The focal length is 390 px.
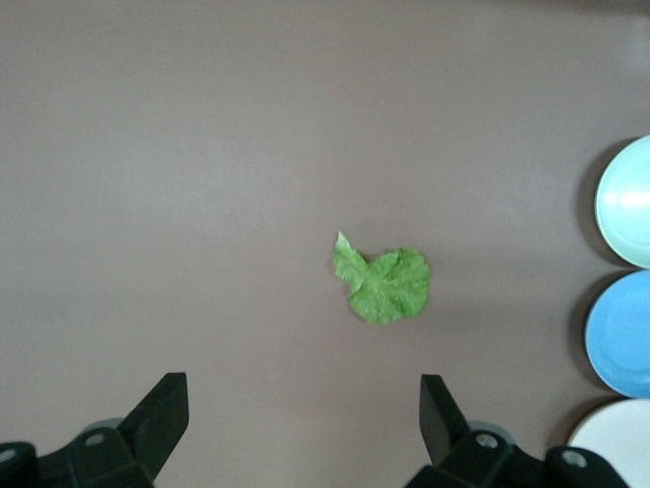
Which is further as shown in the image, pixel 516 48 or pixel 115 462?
pixel 516 48

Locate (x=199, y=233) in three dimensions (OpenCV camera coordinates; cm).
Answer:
(-19.8, -2.3, 60.5)

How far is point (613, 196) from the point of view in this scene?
58.1 cm

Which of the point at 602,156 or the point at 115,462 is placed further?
the point at 602,156

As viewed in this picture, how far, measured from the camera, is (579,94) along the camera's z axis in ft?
1.91

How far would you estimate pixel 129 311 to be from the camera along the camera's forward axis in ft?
2.02

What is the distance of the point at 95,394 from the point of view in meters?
0.63

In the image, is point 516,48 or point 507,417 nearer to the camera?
point 516,48

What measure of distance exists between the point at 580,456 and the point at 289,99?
576 mm

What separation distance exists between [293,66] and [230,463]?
2.067 feet

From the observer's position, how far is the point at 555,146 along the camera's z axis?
58.8 centimetres

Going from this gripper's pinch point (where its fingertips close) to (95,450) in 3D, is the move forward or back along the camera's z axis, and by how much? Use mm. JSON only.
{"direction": "back", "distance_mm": 62}

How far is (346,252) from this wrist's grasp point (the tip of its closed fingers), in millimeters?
441

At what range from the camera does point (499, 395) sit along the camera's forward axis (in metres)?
0.62

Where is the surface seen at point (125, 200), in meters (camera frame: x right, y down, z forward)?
(-0.312, -0.073, 0.603)

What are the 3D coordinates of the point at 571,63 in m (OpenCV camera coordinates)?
(0.361, -0.274, 0.579)

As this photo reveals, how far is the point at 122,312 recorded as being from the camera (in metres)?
0.62

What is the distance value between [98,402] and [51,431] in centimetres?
9.3

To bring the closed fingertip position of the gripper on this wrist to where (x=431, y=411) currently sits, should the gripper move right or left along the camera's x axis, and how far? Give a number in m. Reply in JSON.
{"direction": "right", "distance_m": 0.045}

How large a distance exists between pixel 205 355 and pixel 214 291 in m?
0.10

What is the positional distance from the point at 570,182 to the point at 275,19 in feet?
1.66

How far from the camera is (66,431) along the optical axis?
0.63 m

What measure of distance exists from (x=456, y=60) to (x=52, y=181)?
64.1cm

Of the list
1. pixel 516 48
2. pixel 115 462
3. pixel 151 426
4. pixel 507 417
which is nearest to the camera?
pixel 115 462

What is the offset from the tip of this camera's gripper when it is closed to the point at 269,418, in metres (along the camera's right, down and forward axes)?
(-0.083, 0.210, 0.463)

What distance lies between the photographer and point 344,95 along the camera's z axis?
1.924ft

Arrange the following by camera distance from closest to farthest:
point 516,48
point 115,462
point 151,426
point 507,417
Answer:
1. point 115,462
2. point 151,426
3. point 516,48
4. point 507,417
